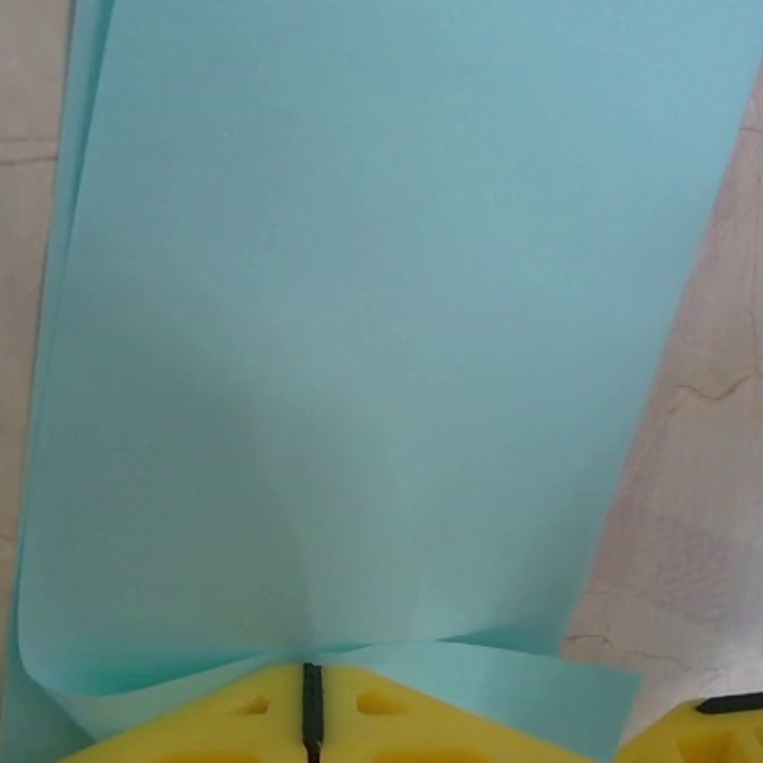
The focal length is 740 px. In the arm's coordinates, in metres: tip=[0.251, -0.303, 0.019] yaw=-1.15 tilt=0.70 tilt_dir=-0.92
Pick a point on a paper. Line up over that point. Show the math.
Paper: at (369, 264)
Where the gripper would land: (300, 696)
Offset right in the picture ≈ 0.010 m
Offset up in the picture ≈ 0.054 m
Picture right, in the arm's axes = (cos(yaw), sin(yaw)) = (cos(-1.15), sin(-1.15)) = (0.408, -0.913)
Picture up, in the arm's axes = (-sin(yaw), cos(yaw)) = (0.913, 0.408)
Move = offset right × picture right + offset up × picture up = 0.010 × (0.408, -0.913) + 0.054 × (0.913, 0.408) = (0.053, 0.013) m
New position = tip + move = (0.251, -0.303) + (0.053, 0.013) = (0.304, -0.290) m
Length of the move = √(0.053² + 0.013²) = 0.055 m
Lined up to begin with (within 0.02 m)? 0.055 ≥ 0.02, so no
